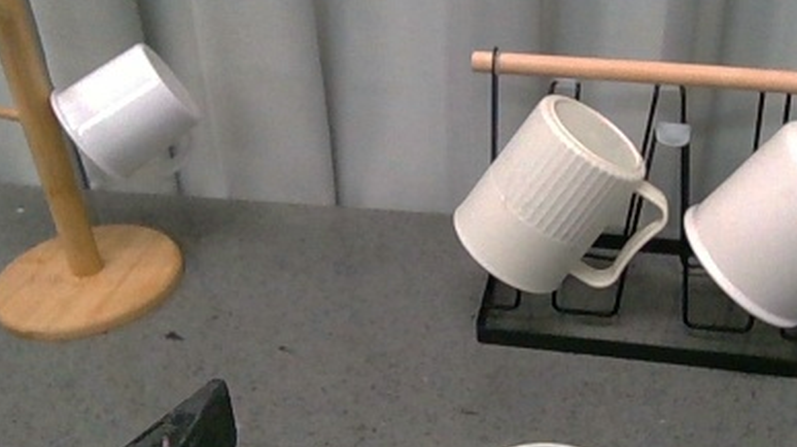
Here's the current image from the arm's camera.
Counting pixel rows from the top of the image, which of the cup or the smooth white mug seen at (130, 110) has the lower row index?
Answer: The smooth white mug
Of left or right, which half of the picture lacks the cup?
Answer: Left
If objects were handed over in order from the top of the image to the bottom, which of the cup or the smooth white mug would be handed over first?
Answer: The smooth white mug
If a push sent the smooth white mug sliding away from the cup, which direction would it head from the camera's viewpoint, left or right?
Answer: Left
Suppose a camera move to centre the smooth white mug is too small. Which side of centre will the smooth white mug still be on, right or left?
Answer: Left
